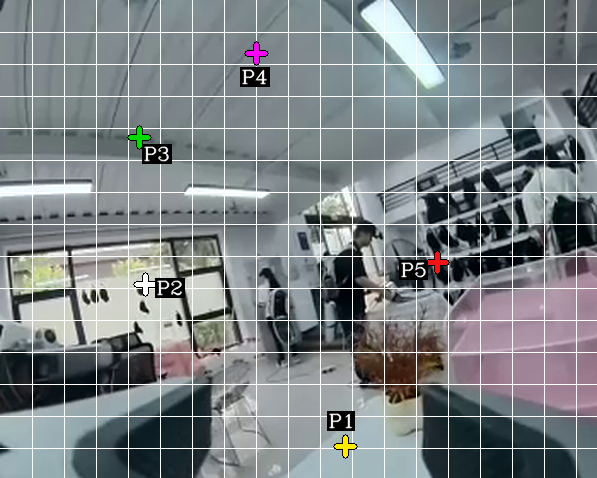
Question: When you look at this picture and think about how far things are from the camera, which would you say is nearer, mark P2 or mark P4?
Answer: mark P4

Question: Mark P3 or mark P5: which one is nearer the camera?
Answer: mark P3

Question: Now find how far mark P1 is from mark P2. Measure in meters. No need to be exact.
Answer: 4.3

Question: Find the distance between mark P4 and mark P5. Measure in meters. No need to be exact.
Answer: 2.8

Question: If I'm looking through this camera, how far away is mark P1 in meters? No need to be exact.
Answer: 0.5

